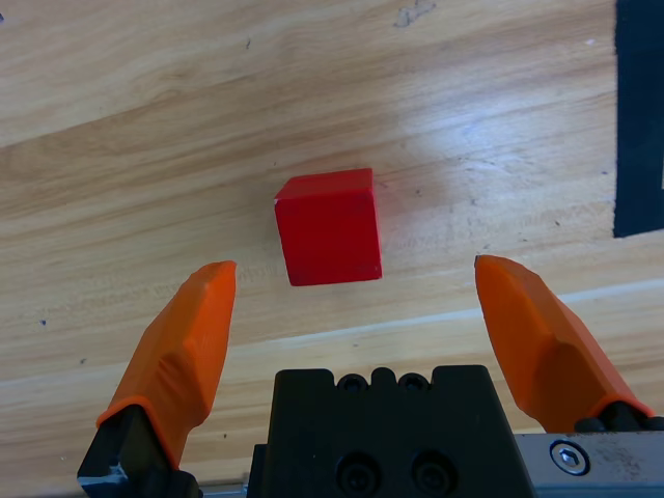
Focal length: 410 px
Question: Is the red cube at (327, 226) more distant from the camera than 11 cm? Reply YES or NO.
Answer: YES

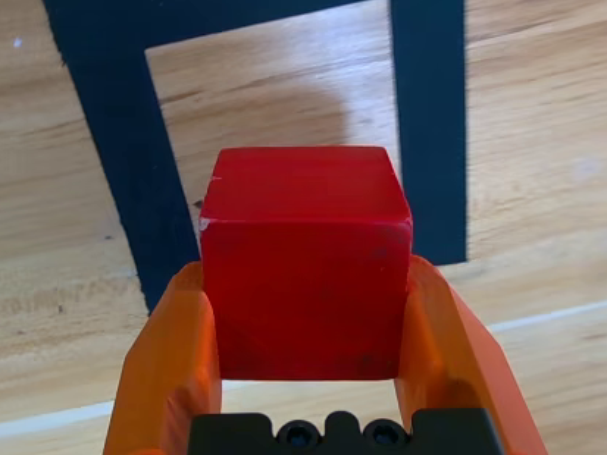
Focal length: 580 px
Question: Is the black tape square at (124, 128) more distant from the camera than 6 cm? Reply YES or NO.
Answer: YES

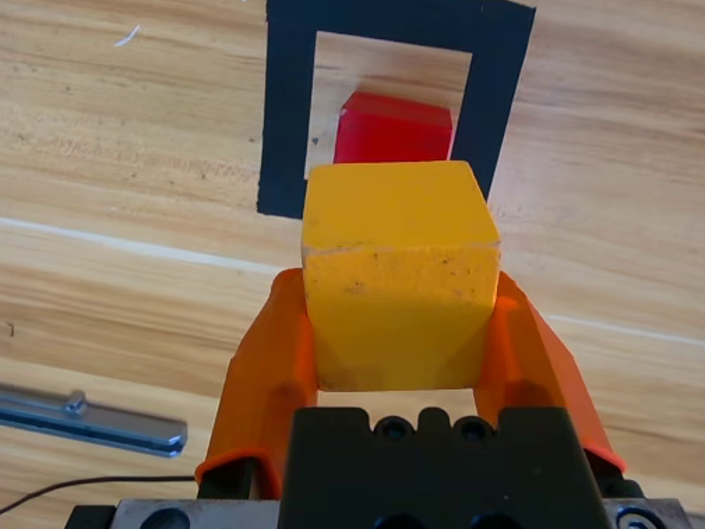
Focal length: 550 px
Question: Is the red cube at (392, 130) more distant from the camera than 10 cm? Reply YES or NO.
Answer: YES

